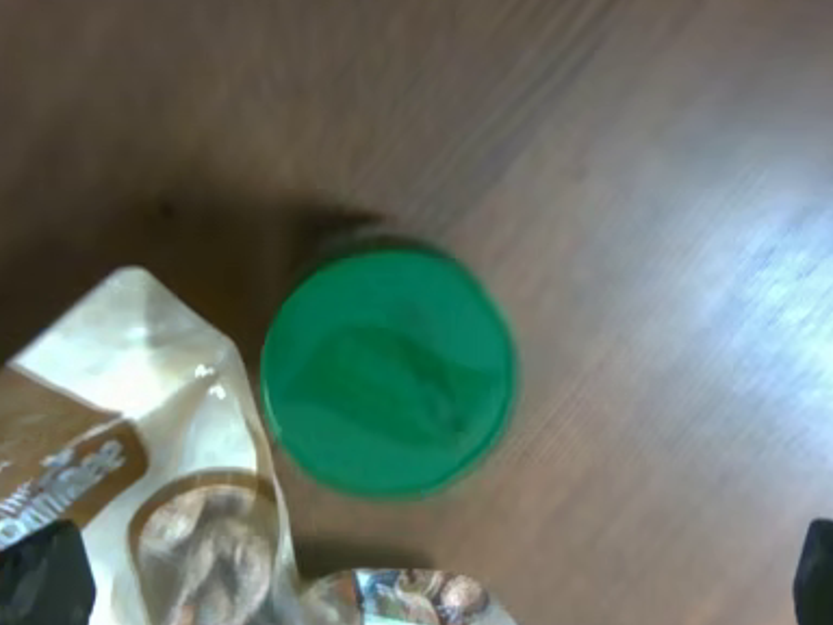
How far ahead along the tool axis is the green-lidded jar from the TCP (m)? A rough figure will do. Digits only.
0.08
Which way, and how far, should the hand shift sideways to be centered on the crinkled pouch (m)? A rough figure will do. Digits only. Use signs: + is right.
-0.11
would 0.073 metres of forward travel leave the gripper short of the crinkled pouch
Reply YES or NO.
YES
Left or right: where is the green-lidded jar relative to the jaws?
left
